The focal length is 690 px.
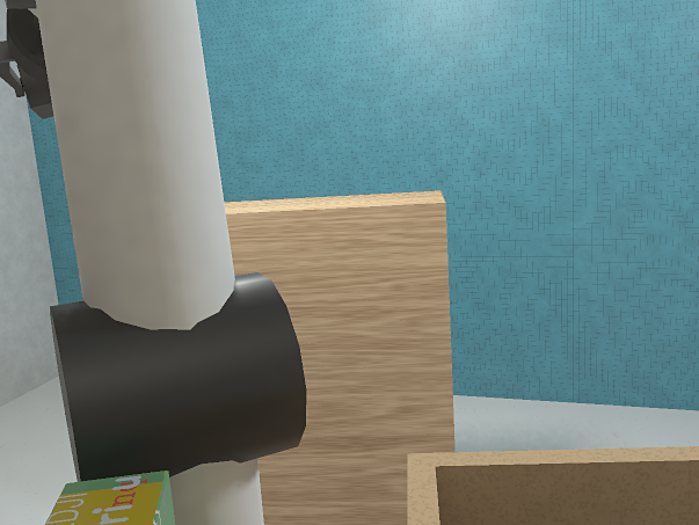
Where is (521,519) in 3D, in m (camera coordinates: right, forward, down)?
(0.063, 0.255, 0.095)

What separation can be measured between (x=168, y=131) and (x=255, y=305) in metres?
0.083

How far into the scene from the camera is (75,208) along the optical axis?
0.290 m

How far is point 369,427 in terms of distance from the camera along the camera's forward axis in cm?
174.8

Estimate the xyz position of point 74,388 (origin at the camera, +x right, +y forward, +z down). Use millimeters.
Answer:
(-104, 263, 48)

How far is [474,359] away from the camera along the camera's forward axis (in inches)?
110.91

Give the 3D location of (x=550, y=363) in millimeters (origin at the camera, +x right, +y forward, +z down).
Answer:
(793, 2723, 399)

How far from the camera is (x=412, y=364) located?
1.702m

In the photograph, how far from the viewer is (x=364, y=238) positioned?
1.645m

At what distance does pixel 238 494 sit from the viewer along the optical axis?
0.311 meters

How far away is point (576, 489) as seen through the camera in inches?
9.88

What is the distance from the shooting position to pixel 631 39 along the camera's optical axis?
238.2cm

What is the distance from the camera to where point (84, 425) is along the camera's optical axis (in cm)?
26.3
